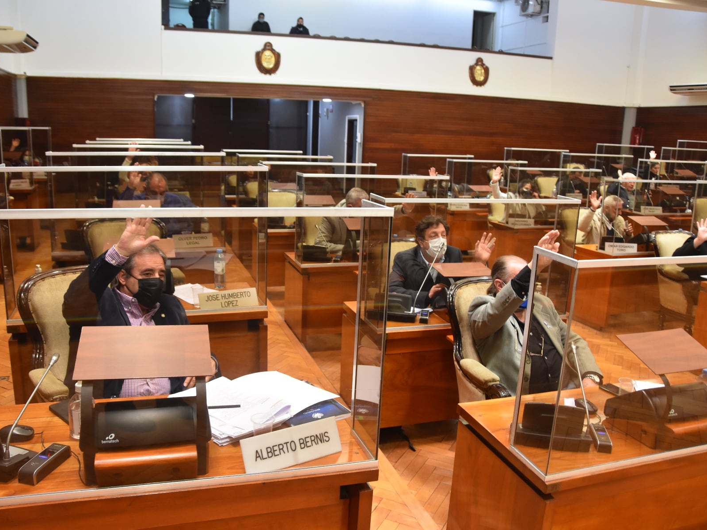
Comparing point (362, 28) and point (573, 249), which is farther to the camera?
point (362, 28)

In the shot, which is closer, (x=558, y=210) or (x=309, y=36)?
(x=558, y=210)

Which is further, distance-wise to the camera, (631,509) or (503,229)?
(503,229)

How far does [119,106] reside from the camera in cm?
1018

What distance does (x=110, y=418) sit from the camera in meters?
1.29

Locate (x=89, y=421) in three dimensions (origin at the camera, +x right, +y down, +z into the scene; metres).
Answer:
(-0.57, 0.34, 1.28)

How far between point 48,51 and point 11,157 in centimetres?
291

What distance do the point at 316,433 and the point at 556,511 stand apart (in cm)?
73

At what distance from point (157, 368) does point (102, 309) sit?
0.39m

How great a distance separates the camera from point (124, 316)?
1581 millimetres

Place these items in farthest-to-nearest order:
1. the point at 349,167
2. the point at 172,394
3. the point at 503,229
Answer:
the point at 349,167
the point at 503,229
the point at 172,394

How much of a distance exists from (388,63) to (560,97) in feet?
13.5

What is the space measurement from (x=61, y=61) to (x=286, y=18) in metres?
5.00

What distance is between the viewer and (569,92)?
13163 millimetres

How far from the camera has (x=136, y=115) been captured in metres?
10.3

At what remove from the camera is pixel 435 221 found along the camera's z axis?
11.8 feet

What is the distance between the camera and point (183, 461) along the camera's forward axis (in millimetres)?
1340

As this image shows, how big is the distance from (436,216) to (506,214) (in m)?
0.57

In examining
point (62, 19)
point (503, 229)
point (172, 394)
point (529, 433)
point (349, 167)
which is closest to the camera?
point (172, 394)

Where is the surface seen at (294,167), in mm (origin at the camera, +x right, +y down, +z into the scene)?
(-578, -953, 5823)

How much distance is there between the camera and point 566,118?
1328 cm

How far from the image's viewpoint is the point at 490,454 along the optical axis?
1907 mm

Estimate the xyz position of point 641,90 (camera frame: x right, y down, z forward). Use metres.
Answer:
(6.53, -3.96, 13.70)
